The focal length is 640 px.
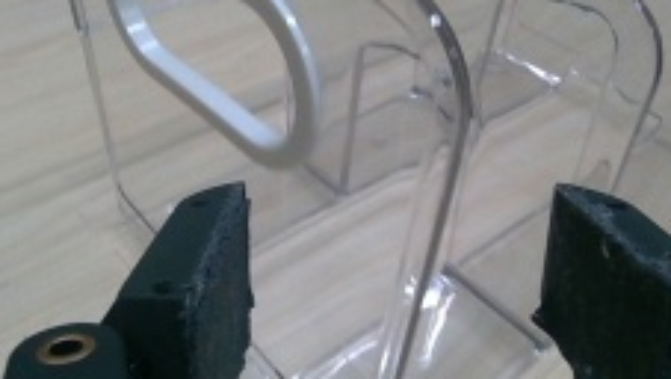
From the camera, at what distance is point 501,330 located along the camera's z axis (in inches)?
8.92

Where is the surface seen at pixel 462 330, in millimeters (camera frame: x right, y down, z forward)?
(45, 50, 226)

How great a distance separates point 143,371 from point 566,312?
2.26 inches

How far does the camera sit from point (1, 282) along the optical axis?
231mm

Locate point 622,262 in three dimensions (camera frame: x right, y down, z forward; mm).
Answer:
(35, 9, 78)

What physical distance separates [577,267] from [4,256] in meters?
0.220

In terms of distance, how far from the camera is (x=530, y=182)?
11.23 inches

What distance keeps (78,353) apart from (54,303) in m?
0.179

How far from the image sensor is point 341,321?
22.5 cm

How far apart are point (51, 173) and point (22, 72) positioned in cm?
8.8

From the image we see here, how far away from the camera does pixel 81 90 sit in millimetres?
325

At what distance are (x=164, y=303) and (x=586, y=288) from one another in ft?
0.179

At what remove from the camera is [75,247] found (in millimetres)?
246

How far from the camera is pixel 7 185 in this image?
270 mm

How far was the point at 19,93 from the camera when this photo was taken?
320 millimetres

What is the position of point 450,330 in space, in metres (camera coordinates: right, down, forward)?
(0.041, 0.049, 0.225)

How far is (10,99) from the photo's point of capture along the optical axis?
316 millimetres

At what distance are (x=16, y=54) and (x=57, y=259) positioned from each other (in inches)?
6.28
